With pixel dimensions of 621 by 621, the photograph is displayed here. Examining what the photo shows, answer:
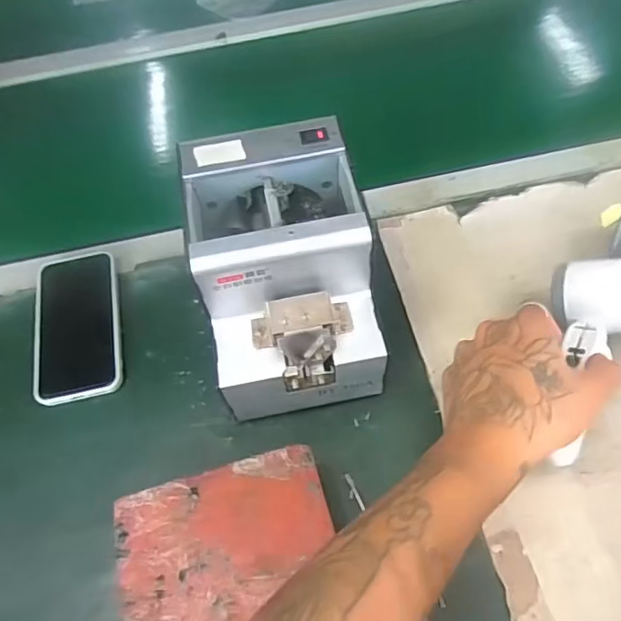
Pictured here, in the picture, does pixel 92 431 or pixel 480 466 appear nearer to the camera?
pixel 480 466

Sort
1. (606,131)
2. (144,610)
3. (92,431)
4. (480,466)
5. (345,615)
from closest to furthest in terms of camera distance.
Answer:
(345,615), (480,466), (144,610), (92,431), (606,131)

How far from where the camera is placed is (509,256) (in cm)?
51.5

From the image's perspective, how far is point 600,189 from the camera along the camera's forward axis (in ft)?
1.787

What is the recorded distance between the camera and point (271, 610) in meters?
0.263

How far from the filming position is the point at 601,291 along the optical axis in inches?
16.78

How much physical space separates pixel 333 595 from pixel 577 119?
1.618 meters

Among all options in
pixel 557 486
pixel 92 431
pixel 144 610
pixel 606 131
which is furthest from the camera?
pixel 606 131

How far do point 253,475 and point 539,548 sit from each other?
0.688 feet

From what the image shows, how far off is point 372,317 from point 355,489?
0.438ft

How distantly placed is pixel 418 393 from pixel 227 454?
0.543 ft

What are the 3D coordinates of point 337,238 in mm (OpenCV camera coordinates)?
(18, -48, 362)

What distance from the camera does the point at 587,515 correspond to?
396mm

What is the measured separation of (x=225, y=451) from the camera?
0.451 metres

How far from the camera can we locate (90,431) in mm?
458

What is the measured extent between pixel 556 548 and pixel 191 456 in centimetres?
28.3

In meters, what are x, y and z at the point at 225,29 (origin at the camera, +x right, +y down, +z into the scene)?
(-0.117, -0.390, 0.759)

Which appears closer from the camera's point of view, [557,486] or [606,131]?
[557,486]

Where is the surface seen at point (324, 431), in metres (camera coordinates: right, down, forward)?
(0.012, 0.098, 0.441)

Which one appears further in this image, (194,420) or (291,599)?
(194,420)

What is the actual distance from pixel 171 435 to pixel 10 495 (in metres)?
0.132

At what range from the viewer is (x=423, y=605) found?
0.889ft

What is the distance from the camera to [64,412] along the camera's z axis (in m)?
0.463
